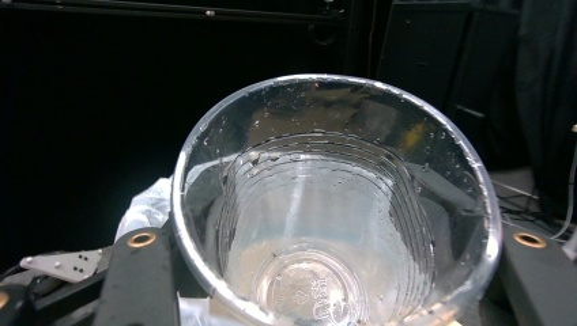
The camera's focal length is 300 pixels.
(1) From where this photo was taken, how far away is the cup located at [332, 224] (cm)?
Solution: 16.6 cm.
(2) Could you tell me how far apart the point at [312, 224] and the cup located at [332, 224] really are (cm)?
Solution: 1.1 cm.
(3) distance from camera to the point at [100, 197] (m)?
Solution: 1.044 m.
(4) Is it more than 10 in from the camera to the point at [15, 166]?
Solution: Yep.
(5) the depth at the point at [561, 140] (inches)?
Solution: 65.9 in.
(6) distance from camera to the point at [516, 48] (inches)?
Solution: 71.3 in.
